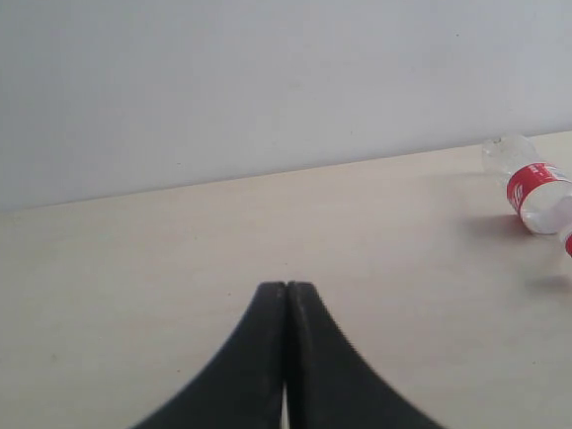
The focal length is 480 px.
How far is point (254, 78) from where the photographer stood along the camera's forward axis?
0.64 meters

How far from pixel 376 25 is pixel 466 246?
1.028ft

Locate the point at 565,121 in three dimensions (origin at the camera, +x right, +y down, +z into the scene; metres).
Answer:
(0.436, -0.146, 0.759)

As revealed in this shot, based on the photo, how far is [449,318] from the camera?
1.365 ft

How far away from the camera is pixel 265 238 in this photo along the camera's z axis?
1.801 ft

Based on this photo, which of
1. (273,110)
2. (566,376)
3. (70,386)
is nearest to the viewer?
(566,376)

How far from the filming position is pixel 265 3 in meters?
0.59

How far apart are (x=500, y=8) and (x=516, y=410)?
1.725 feet

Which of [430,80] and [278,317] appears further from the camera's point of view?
[430,80]

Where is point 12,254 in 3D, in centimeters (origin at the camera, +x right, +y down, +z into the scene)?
(-31.4, 4.5, 56.7)

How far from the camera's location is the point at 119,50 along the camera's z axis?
59.1 cm

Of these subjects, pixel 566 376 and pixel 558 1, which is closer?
pixel 566 376

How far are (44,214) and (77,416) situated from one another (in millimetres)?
364

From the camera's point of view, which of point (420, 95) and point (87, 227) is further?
point (420, 95)

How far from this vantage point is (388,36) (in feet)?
2.09

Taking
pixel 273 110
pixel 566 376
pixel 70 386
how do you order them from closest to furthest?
pixel 566 376 → pixel 70 386 → pixel 273 110

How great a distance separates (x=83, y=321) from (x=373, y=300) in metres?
0.26

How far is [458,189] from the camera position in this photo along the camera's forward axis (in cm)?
61.6

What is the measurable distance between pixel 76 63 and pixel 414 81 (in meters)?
0.45

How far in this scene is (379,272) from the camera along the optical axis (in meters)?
0.48

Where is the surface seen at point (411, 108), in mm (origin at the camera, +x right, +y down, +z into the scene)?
(182, -154, 700)

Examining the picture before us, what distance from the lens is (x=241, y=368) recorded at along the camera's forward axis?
0.261 feet

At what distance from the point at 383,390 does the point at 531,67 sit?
29.48 inches
